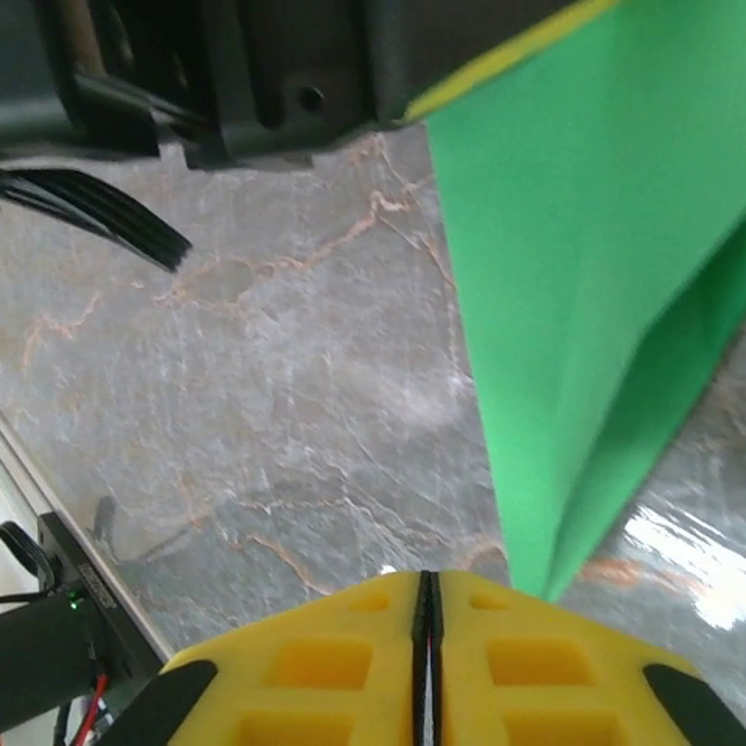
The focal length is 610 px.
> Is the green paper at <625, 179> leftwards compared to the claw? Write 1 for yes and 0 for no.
0
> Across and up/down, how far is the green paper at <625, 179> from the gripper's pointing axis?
right 0.037 m, up 0.054 m
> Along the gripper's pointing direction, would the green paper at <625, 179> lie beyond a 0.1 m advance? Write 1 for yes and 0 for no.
0
